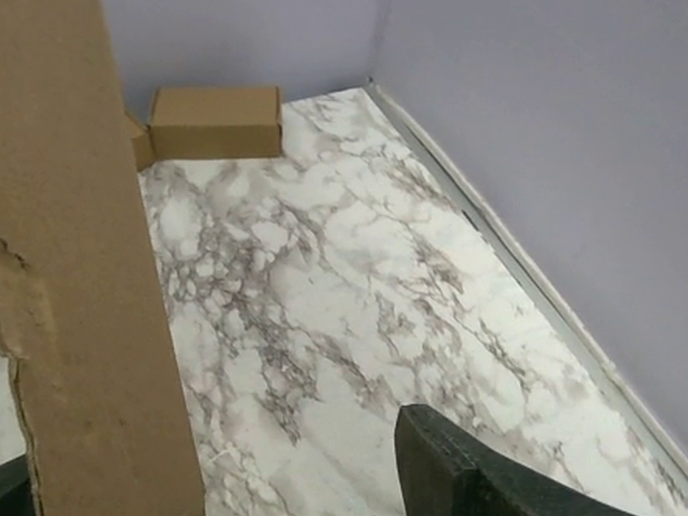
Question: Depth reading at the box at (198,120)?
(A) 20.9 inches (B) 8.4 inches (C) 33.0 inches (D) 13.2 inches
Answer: (C) 33.0 inches

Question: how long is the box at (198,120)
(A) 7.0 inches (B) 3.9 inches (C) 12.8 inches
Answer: (A) 7.0 inches

